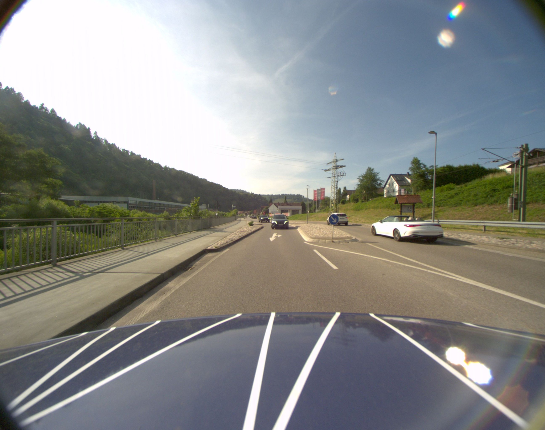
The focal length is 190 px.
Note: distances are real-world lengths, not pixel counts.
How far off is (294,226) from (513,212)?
2494cm

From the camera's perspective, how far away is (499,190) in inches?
1038

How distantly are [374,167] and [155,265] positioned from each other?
277ft

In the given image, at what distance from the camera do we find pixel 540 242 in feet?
28.6

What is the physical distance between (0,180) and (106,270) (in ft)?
243

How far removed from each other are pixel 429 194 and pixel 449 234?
4176 centimetres

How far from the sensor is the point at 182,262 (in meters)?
6.25

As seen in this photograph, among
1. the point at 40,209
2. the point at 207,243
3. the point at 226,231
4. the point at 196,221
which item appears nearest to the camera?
the point at 207,243

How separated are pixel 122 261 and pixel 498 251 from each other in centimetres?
1363

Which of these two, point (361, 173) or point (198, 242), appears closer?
point (198, 242)

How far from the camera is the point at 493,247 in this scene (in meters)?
8.11

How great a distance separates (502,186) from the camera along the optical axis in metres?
26.1

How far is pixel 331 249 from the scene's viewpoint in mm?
8691

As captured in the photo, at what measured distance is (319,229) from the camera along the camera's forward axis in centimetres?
1700

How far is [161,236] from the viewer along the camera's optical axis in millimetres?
10294

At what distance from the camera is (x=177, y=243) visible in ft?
33.1

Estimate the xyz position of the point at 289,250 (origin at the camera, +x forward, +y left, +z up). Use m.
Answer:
(8.71, -0.71, -1.52)

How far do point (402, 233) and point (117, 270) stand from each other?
11584 millimetres

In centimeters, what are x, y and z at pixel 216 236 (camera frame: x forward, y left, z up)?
(1332, 400, -136)

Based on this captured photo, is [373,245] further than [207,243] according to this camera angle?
No

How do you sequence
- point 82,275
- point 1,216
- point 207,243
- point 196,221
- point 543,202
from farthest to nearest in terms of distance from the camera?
point 1,216 > point 543,202 > point 196,221 > point 207,243 > point 82,275

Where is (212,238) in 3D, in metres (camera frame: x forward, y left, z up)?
(12.39, 3.96, -1.38)

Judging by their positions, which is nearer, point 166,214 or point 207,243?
point 207,243
